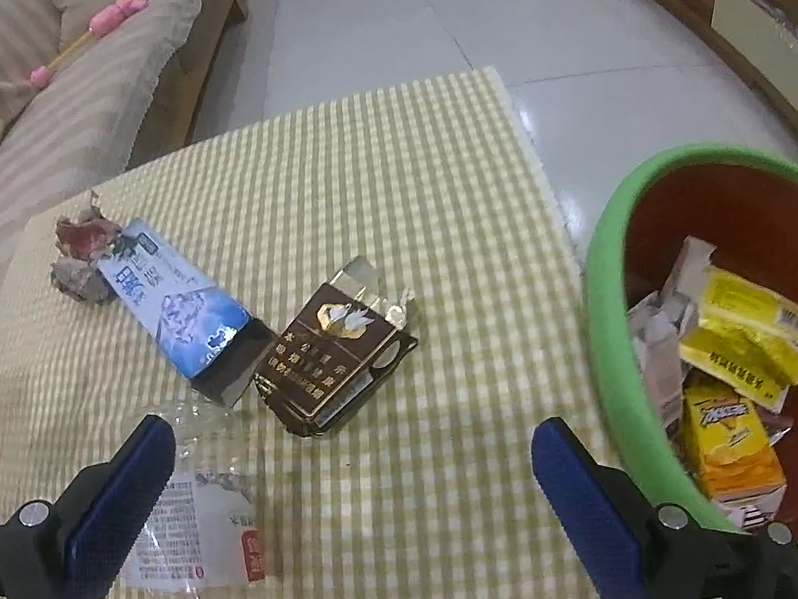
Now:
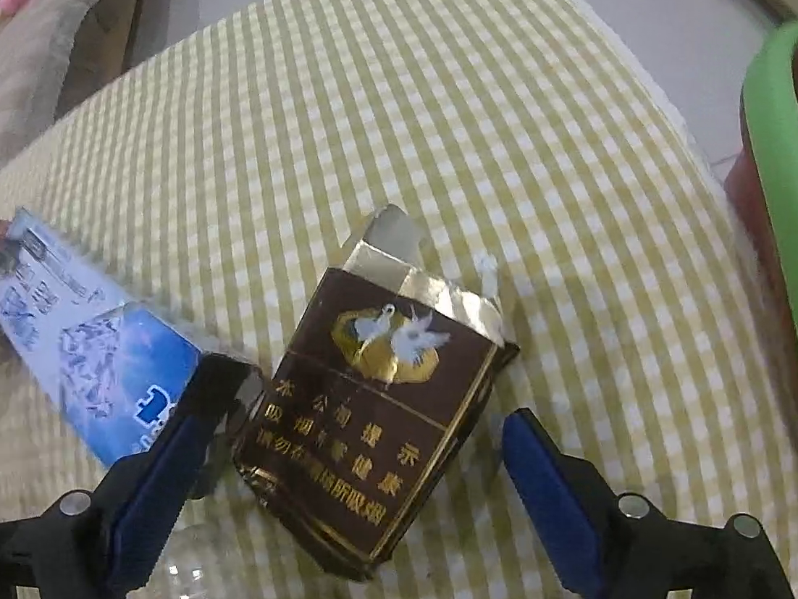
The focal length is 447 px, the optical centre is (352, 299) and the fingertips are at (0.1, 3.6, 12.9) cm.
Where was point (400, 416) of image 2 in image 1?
[340, 353]
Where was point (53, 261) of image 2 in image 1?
[162, 256]
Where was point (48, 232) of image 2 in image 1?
[158, 238]
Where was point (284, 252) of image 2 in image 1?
[303, 277]
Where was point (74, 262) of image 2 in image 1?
[177, 259]
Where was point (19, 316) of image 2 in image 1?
[131, 284]
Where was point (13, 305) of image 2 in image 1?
[126, 277]
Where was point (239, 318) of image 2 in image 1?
[270, 311]
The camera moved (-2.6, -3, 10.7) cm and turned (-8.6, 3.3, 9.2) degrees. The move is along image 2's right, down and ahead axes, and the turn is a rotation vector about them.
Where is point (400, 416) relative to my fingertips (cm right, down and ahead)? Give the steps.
Same point in image 1: (340, 353)
Lens distortion: small
With the camera's turn undone = (340, 353) rotated by (8.6, -3.3, -9.2) degrees = (318, 289)
Shift in y = 289 − 416 = -127 px
Pixels from centre = 289 − 299 = -10 px
Depth = (focal length × move down − pixels from centre × move ahead) ÷ shift = (447 × (-3) − (-10) × 10.7) ÷ (-127) = (-1341 − (-107)) ÷ (-127) = -1234 ÷ (-127) = 9.7 cm
Right of the camera = (x − centre x) × depth ÷ focal length = (400 − 352) × 9.7 ÷ 447 = 1.0 cm
Down from the camera = (y − centre y) × depth ÷ focal length = (416 − 299) × 9.7 ÷ 447 = 2.5 cm
From the fingertips = (right, down, depth) − fingertips = (1.0, 2.5, 9.7) − (0.1, 3.6, 12.9) = (0.9, -1.1, -3.2) cm
Would closing now pinch that exact spot? no
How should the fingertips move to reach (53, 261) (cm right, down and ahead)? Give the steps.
Same point in image 1: (162, 256)
Lens distortion: too large to triangulate
Depth by eye ≈ 14.2 cm
Right of the camera ≈ -11.4 cm
Down from the camera ≈ -1.4 cm
From the fingertips = (right, down, depth) − fingertips = (-11.4, -1.4, 14.2) − (0.1, 3.6, 12.9) = (-11.5, -5.0, 1.3) cm
Would closing now pinch that exact spot? no
